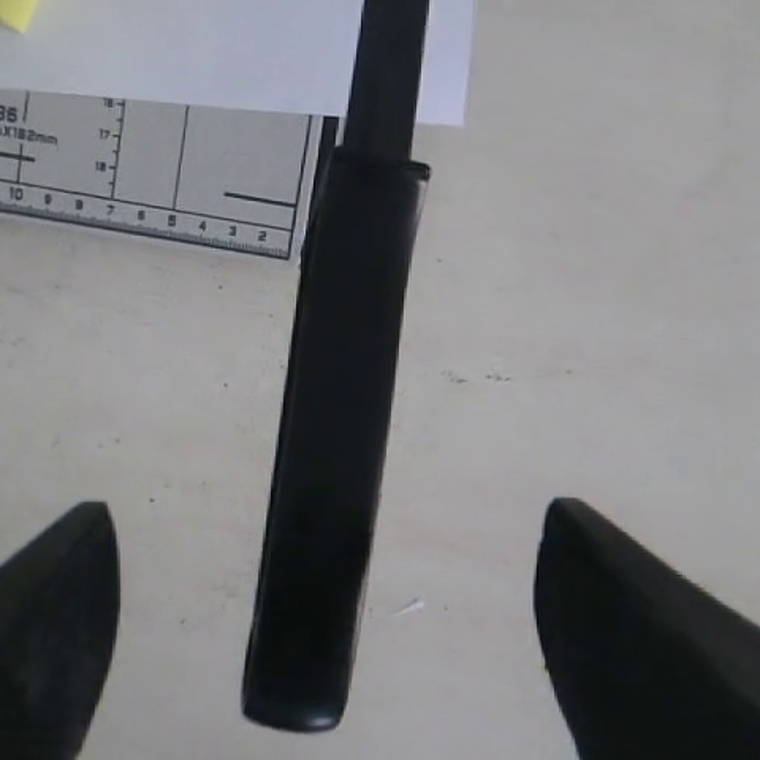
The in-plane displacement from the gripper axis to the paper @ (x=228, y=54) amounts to 3 centimetres left and 7 centimetres up.
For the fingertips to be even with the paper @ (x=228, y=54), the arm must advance 17 centimetres.
